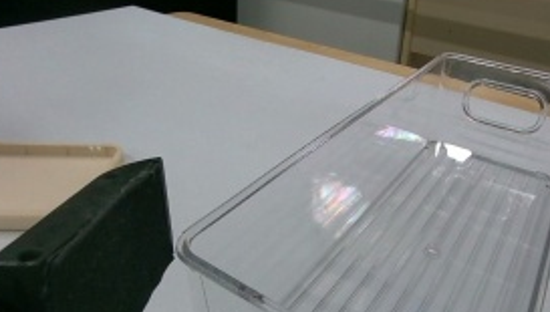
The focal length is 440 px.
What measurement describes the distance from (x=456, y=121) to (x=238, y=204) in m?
0.214

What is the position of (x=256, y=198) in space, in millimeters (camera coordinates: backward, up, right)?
(-165, -16, -6)

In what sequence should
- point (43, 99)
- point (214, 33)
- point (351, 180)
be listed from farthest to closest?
1. point (214, 33)
2. point (43, 99)
3. point (351, 180)

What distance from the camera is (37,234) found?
6.7 centimetres

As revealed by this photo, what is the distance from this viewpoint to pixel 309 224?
207mm

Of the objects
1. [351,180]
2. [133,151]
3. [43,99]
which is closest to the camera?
[351,180]

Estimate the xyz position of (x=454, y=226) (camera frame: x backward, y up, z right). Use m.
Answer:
(-0.246, -0.041, 0.105)

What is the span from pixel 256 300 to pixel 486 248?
165 millimetres

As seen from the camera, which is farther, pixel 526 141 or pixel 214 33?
pixel 214 33

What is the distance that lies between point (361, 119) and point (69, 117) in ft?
0.848

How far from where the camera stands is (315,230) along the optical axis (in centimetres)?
21.5

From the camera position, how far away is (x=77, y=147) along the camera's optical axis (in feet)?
1.035

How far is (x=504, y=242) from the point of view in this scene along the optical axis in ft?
0.763

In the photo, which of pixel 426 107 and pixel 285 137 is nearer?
pixel 426 107

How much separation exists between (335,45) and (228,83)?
1.333 m

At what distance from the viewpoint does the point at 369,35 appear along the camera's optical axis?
1582 mm

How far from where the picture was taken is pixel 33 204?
0.893ft

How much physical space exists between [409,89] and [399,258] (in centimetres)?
10.6

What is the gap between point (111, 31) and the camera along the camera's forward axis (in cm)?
59.7

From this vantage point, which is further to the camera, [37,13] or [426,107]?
[37,13]

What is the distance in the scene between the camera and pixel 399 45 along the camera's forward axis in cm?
152.8

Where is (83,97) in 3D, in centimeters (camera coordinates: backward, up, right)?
(-40.9, 5.2, -16.7)

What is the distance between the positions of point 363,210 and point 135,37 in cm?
43.0
